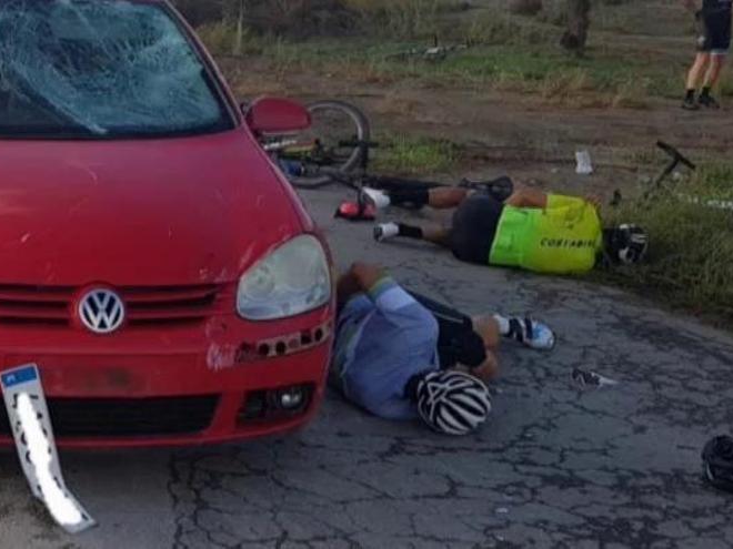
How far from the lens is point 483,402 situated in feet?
16.2

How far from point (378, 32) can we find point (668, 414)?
22040 millimetres

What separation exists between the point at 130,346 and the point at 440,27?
2386 centimetres

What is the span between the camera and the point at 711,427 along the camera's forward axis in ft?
18.0

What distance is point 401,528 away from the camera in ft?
13.9

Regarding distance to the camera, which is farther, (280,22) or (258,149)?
(280,22)

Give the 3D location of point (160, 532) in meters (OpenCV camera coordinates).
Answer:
(-0.60, 0.75, 4.04)

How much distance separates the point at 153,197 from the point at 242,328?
0.56 metres

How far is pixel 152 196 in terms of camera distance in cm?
440

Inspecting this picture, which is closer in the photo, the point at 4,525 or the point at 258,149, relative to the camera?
the point at 4,525

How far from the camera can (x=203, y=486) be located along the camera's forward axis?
4.40 metres

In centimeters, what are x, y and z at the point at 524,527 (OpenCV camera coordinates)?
(49, 78, 435)

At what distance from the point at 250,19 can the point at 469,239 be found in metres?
19.2

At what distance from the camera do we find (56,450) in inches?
157

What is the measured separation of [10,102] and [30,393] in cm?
146

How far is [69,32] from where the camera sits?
5511 mm

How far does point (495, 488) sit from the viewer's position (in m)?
4.64

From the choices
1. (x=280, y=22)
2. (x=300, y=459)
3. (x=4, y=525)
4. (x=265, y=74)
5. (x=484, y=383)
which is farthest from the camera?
(x=280, y=22)

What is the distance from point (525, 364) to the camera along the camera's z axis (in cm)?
605

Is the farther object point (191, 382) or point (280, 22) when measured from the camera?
point (280, 22)

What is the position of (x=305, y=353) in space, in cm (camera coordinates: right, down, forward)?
(-19, 24, 429)

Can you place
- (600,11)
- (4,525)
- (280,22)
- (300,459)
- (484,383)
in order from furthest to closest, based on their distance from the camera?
(600,11), (280,22), (484,383), (300,459), (4,525)

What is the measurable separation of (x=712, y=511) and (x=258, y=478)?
1.49 m
